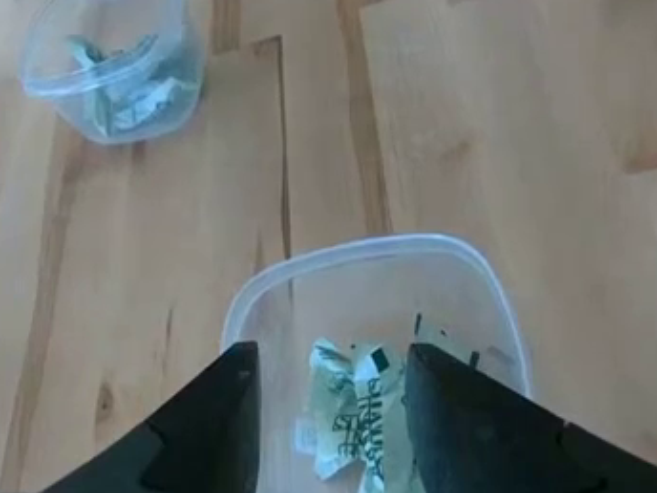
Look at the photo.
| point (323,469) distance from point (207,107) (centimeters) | 20 |
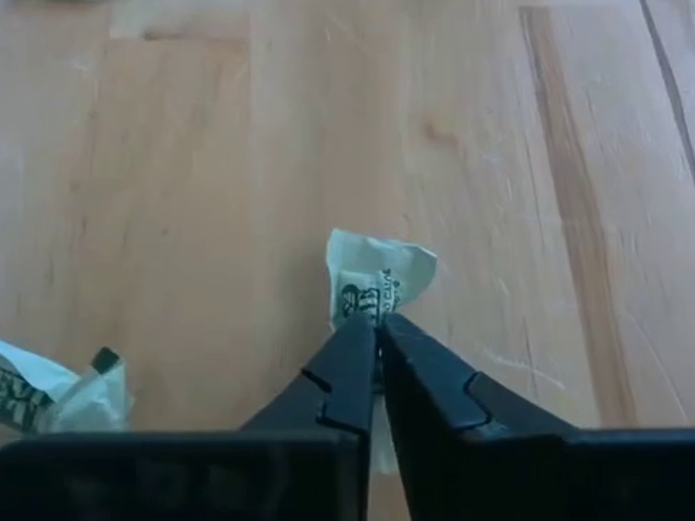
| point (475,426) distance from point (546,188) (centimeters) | 10 |
